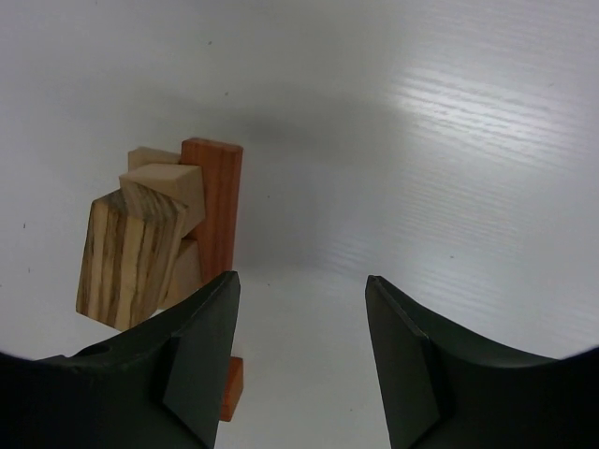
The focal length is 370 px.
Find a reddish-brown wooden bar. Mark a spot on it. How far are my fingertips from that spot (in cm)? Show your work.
Where the fingertips would meet: at (299, 282), depth ≈ 14.9 cm
Reddish-brown wooden bar: at (212, 200), depth ≈ 20.4 cm
Ahead = object depth − fingertip depth = 20.4 − 14.9 = 5.5 cm
Right of the fingertips ≈ -4.9 cm
Down from the fingertips ≈ -3.7 cm
Straight-line distance = √(ahead² + right² + down²) = √(5.5² + (-4.9)² + (-3.7)²) = 8.2 cm
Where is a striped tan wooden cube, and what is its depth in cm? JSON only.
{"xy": [132, 257], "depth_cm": 15.5}
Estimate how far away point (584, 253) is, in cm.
20.0
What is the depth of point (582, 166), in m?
0.184
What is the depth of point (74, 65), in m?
0.201
